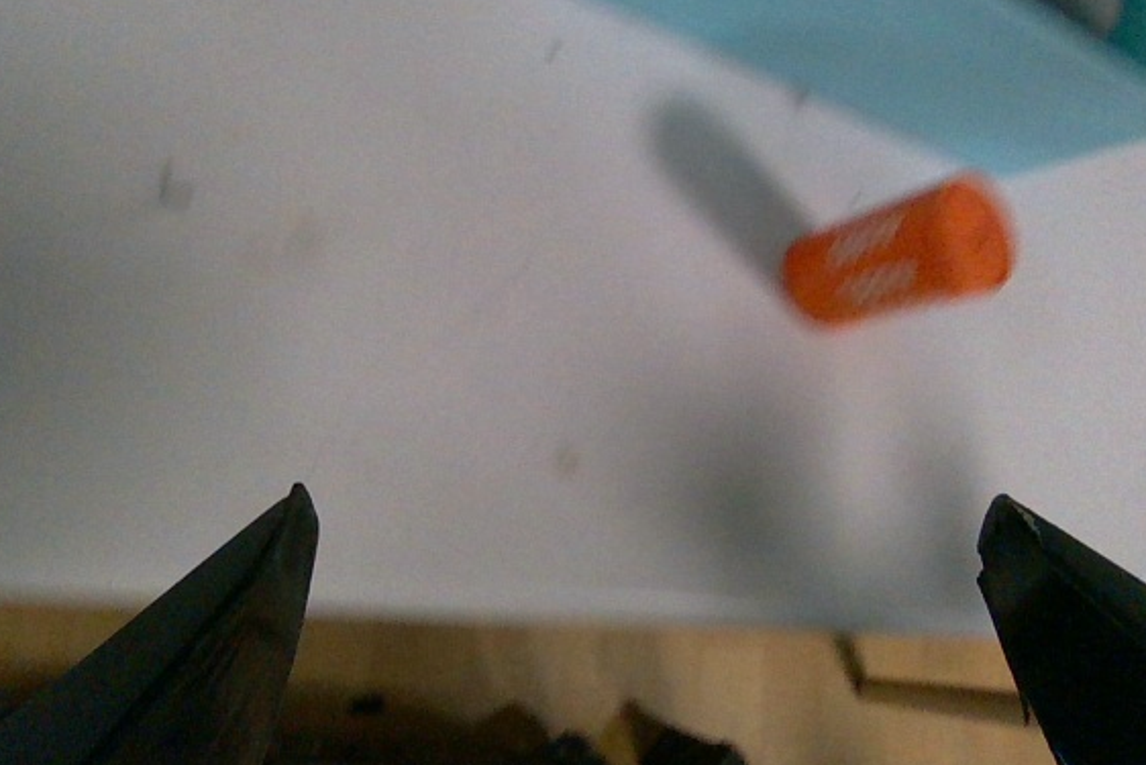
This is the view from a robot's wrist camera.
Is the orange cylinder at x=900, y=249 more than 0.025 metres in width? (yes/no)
Yes

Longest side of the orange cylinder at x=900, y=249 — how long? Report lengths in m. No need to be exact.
0.09 metres

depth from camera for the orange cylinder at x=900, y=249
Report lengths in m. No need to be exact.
0.31 metres

